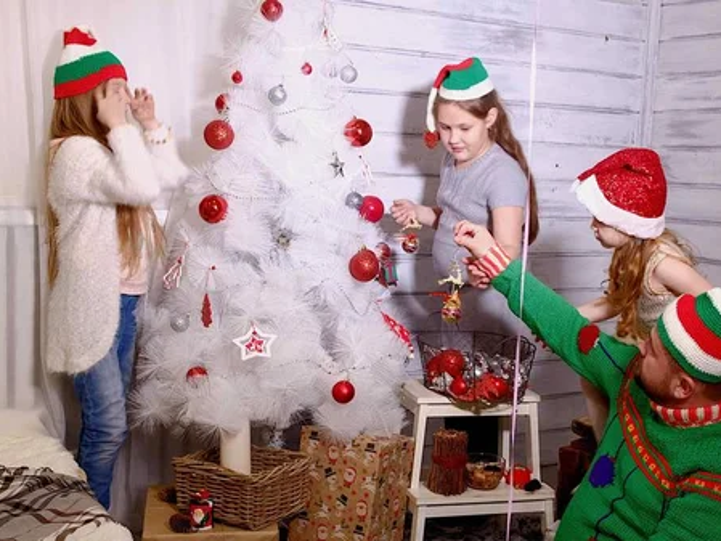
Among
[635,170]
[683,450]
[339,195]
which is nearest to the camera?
[683,450]

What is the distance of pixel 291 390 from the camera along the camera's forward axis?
8.09 feet

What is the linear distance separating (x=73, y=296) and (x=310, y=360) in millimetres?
566

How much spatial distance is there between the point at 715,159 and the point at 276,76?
56.2 inches

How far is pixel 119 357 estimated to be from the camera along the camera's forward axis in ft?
8.28

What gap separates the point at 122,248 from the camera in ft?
8.02

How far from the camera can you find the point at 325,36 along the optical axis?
2.51m

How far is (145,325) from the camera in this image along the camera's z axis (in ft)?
8.33

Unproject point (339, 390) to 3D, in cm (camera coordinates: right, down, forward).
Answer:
(-5, 29, 246)

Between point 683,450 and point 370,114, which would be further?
point 370,114

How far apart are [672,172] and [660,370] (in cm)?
184

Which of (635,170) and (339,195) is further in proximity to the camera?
(339,195)

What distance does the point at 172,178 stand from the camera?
2486 mm

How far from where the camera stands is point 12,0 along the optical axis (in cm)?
244

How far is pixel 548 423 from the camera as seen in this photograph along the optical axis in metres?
3.35

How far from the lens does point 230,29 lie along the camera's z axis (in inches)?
105

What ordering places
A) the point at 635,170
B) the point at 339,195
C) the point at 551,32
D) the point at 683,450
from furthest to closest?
1. the point at 551,32
2. the point at 339,195
3. the point at 635,170
4. the point at 683,450

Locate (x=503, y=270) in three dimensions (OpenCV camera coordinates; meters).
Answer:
(0.27, 0.00, 1.97)

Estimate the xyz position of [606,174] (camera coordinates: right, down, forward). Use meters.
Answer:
(0.51, -0.20, 2.15)

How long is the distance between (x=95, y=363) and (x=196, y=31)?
876 millimetres

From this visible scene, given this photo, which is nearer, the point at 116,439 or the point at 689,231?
the point at 116,439

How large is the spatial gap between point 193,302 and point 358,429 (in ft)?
1.67

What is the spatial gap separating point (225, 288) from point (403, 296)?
2.42ft
